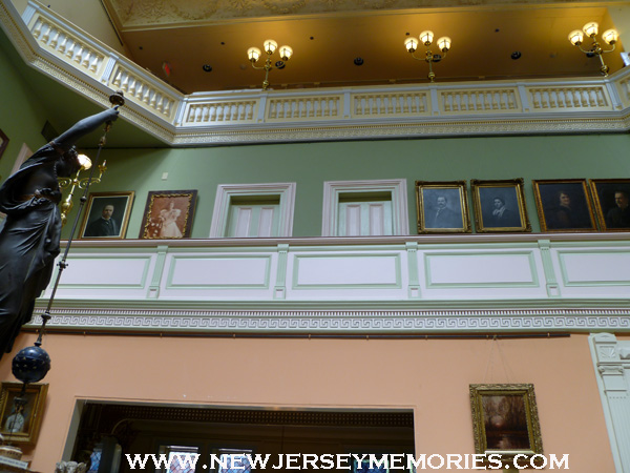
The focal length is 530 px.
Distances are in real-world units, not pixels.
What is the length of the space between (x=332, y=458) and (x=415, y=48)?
9.63m

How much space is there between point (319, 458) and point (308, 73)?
10.3 metres

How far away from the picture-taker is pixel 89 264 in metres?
8.02

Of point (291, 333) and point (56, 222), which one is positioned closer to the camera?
point (56, 222)

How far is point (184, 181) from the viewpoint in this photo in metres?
10.2

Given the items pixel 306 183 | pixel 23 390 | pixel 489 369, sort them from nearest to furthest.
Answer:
pixel 23 390
pixel 489 369
pixel 306 183

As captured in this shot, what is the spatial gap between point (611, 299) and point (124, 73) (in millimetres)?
9163

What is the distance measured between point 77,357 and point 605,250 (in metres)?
7.32

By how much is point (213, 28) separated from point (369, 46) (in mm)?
4244

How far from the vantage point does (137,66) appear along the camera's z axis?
34.1 ft

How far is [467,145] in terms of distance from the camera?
32.7 ft

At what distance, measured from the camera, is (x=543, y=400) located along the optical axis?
6230 millimetres

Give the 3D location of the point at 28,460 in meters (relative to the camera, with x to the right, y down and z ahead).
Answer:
(-3.54, 2.77, 6.55)

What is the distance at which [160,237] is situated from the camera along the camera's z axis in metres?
9.57

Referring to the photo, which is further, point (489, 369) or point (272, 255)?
point (272, 255)

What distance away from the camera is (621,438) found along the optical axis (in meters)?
5.85

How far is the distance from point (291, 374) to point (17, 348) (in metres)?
3.95

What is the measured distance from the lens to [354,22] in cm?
1399

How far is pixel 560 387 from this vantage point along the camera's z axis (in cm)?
630

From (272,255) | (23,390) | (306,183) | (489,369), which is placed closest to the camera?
(23,390)

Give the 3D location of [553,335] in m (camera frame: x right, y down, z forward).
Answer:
(2.99, 1.24, 6.63)

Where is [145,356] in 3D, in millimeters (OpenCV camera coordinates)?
(-2283, 1619, 7129)

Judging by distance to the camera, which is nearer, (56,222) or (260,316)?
(56,222)
